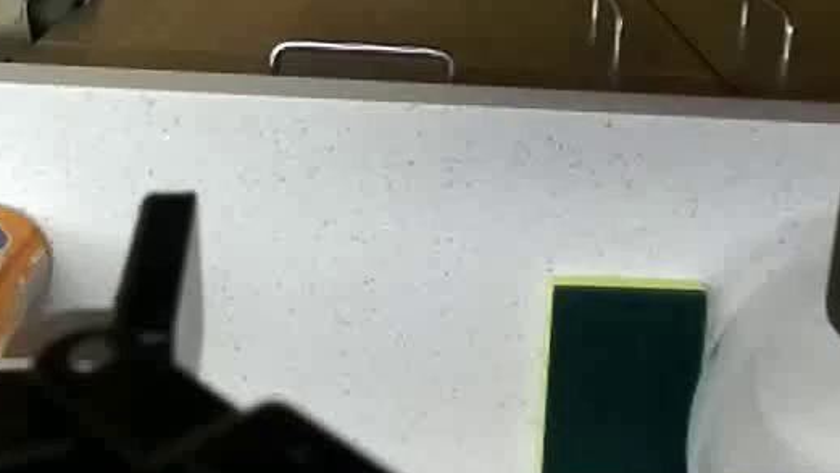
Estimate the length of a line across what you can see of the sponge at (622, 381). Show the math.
Physical size ≈ 6.9 cm
Opposite edges: (548, 377), (694, 386)
Apparent size = √((694 − 548)² + (386 − 377)²) = 146 px
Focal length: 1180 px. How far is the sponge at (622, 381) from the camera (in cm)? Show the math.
Distance from the camera = focal length × physical size ÷ apparent size = 1180 × 6.9 ÷ 146 = 55.8 cm
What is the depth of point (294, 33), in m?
0.837
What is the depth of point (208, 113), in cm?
55.4
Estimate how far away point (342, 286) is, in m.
0.572
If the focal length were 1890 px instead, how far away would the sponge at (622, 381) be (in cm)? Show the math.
Distance from the camera = focal length × physical size ÷ apparent size = 1890 × 6.9 ÷ 146 = 89.3 cm
